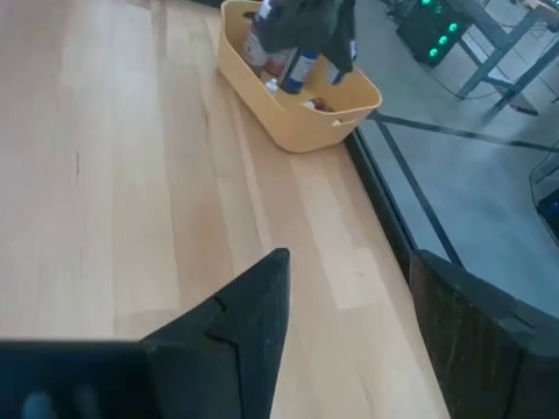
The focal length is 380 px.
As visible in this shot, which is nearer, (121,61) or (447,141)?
(121,61)

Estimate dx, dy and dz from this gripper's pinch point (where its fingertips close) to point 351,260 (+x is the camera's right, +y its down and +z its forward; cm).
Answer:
(5.7, 3.6, 29.0)

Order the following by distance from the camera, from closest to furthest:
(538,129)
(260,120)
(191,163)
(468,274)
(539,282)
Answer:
1. (468,274)
2. (191,163)
3. (260,120)
4. (539,282)
5. (538,129)

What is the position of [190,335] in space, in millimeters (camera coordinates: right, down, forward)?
(-14, 20, 62)

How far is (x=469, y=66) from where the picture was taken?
316.3cm

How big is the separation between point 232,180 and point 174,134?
0.258 ft

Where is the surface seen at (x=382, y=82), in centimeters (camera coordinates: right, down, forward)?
(75.5, -93.2, 269.0)

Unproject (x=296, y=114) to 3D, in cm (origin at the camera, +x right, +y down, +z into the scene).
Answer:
(1.9, -10.4, 41.4)

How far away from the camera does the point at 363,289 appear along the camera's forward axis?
0.381 metres

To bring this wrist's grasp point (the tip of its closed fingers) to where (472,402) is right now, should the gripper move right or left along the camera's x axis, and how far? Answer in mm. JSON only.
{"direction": "right", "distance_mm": 18}

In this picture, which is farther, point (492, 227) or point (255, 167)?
point (492, 227)

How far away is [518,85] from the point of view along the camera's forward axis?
3164 mm

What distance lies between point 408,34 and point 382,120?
53.96 inches

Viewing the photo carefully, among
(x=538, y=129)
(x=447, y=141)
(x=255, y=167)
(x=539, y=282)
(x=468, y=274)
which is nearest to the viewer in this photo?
(x=468, y=274)

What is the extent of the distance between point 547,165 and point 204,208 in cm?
320.0

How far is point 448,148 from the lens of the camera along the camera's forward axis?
8.177 feet

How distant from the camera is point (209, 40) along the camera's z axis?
0.538 metres

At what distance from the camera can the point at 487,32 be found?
2.787 m

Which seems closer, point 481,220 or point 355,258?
point 355,258

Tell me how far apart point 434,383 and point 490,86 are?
365.6cm

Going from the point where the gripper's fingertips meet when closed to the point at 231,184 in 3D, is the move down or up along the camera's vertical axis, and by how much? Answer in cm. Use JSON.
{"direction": "up", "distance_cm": 4.4}

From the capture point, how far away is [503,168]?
264.9 cm

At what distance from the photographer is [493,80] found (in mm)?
3180

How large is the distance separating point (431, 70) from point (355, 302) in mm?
3384

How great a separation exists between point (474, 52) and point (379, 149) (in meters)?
1.785

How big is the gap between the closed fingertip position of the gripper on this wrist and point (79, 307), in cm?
23.4

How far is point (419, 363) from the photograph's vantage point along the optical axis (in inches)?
13.89
